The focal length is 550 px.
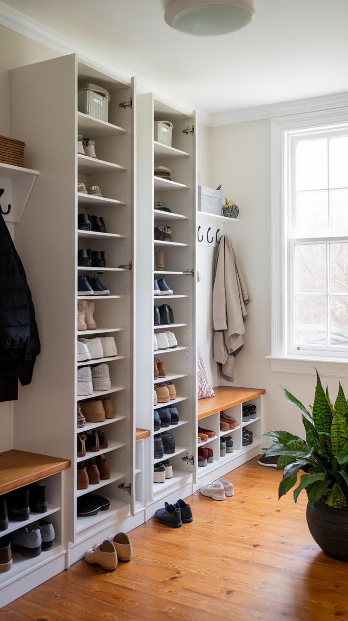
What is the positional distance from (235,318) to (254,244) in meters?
0.67

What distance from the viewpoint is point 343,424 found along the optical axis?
2686 mm

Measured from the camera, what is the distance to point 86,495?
118 inches

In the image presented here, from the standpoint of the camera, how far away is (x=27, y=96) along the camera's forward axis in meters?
2.74

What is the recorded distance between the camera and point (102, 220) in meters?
2.99

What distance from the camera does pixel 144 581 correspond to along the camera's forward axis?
2.53 metres

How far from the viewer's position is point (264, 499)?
142 inches

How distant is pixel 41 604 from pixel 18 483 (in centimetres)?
52

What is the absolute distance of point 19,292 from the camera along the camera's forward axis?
8.38 ft

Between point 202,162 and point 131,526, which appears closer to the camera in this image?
point 131,526

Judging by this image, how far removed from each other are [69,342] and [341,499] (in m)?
1.51

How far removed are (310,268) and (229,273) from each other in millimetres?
662

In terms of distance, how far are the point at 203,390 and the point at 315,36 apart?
252 cm

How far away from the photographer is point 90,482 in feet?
9.38

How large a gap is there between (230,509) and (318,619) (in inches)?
48.4

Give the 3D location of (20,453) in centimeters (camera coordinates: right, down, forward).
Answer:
(-77, 71, 275)

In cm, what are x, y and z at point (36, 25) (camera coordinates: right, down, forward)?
(-73, -152, 292)

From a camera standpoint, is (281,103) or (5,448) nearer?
(5,448)

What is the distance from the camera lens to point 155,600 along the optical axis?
238 cm

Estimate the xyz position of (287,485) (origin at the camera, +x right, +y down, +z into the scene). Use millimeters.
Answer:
(558, 861, 2701)

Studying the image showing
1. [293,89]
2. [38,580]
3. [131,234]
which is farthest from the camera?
[293,89]

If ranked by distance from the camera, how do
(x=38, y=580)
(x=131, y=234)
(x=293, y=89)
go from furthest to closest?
(x=293, y=89) → (x=131, y=234) → (x=38, y=580)
